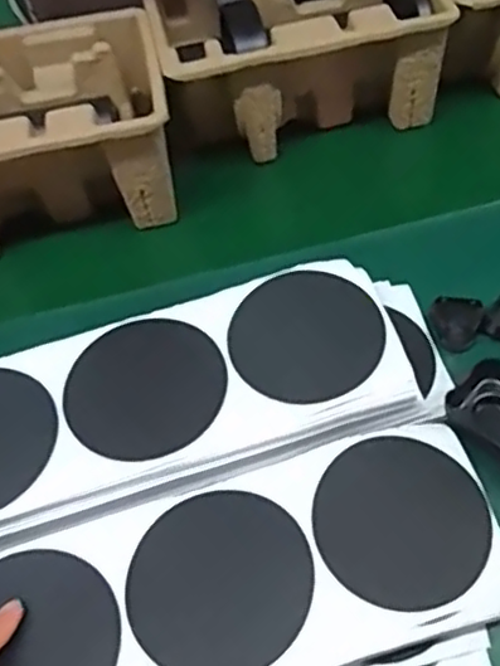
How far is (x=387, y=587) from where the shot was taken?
38.4 cm

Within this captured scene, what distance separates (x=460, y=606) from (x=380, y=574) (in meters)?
0.04

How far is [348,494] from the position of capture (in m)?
0.41

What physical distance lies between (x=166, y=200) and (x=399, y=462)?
0.28 m

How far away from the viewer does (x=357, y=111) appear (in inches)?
25.49

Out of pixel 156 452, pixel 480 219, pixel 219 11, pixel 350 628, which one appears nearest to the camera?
pixel 350 628

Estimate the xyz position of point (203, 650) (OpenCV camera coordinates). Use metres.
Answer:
(-0.022, 0.155, 0.377)

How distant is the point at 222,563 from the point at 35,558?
3.87 inches

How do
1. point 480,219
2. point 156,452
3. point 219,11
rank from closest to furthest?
point 156,452, point 480,219, point 219,11

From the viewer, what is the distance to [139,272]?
0.59 metres

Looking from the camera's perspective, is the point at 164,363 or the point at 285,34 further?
the point at 285,34

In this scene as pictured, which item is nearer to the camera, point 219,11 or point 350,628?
point 350,628

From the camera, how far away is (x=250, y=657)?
37.3cm

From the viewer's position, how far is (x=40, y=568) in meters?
0.41

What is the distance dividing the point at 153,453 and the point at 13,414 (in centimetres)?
8.7

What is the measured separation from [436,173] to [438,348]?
0.23 m

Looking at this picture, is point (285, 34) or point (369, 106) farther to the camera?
point (369, 106)

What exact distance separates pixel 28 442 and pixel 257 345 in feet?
0.46

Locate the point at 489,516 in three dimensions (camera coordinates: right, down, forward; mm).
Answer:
(130, 99, 399)

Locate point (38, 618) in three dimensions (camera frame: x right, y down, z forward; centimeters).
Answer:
(-10.4, 14.2, 39.2)

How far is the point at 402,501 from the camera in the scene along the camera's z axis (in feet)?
1.34

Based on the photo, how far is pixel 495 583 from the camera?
1.247 feet

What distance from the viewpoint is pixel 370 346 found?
45.0 centimetres
